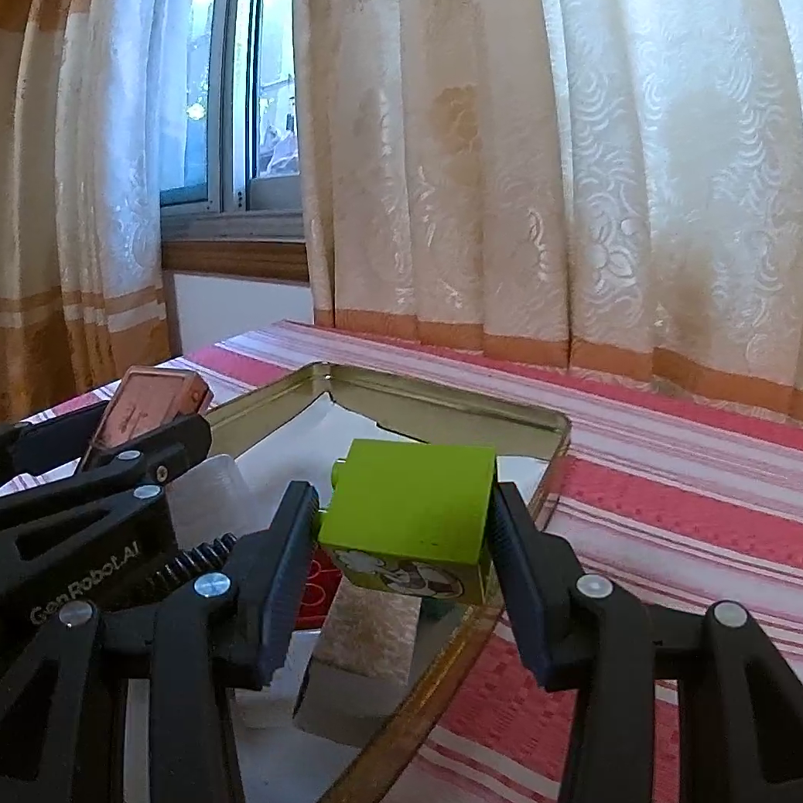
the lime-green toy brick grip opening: 4 cm
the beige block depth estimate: 11 cm
